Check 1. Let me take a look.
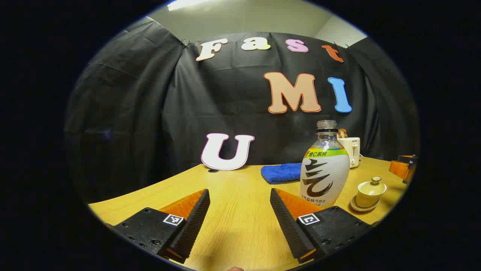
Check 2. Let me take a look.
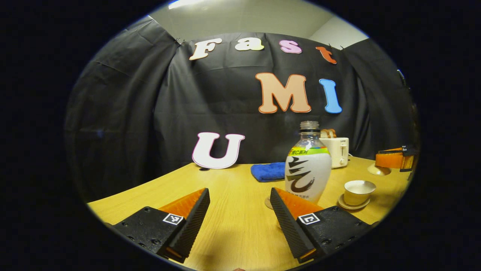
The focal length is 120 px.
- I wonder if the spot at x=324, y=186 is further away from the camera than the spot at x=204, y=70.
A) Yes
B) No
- B)
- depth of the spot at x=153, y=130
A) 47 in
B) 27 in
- B)
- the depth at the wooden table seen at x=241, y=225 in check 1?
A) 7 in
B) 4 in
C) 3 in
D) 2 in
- A)
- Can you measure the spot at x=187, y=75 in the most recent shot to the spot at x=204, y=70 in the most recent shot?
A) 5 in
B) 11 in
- A)
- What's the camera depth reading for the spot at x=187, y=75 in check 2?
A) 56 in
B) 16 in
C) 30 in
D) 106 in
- C)
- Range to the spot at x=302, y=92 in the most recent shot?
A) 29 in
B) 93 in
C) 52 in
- A)
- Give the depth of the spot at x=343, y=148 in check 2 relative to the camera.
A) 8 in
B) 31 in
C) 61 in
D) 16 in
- D)
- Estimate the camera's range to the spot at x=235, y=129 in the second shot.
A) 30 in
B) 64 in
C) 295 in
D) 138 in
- A)
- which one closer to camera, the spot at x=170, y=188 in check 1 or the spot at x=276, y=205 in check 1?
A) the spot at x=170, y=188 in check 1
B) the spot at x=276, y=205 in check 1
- B)
